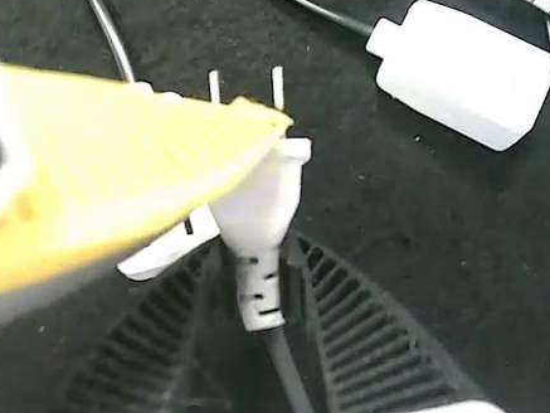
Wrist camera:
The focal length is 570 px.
Is it the case that point (462, 23) is closer to the camera than point (247, 286)? Answer: No
Would you say the small white two-prong plug near (261, 192) is behind point (272, 52), depth-wise, from the camera's view? Answer: No
What's the distance from my viewpoint to point (495, 98)? (Unit: cm) Reply in plain English. Answer: 16.8 centimeters.
What's the range from the camera to point (191, 203)? (Unit: cm) Reply in plain English. Answer: Roughly 7.6 centimeters.
Camera-to-point (118, 378) range? (Unit: cm) Reply in plain English. Answer: It's roughly 8.9 centimeters from the lens.
Could you estimate how far point (514, 186) is from the camera? (Unit: cm) Reply in plain English. Answer: About 18.7 centimeters.
